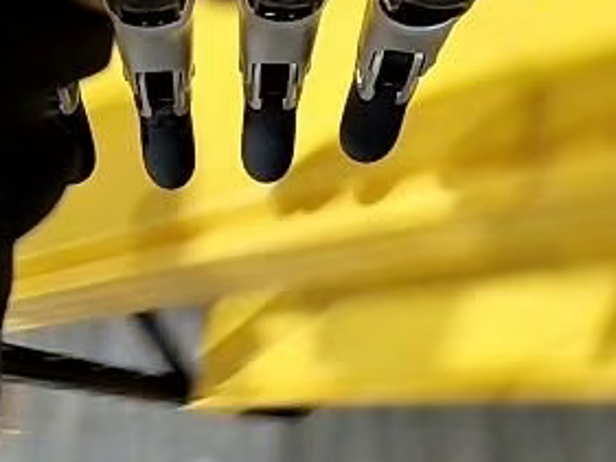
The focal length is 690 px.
Query: Depth to the spot at [597, 58], please. Measure in m.
Result: 0.199 m.
Query: How far are the spot at [507, 88] and the spot at [450, 458] from each other in m?
Result: 0.679 m.
Query: Distance from camera: which is greater, the spot at [275, 90] or the spot at [110, 44]?
Result: The spot at [275, 90].
